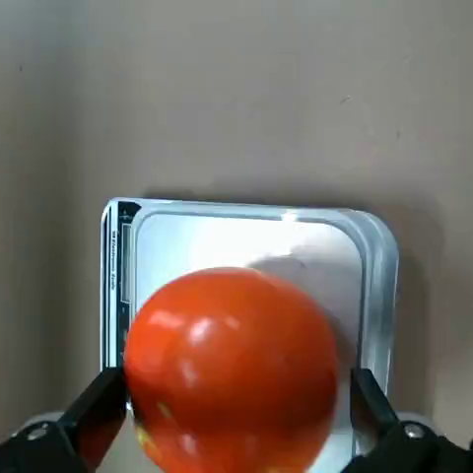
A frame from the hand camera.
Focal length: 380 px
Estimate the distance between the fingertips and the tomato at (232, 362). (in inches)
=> Roughly 1.4 in
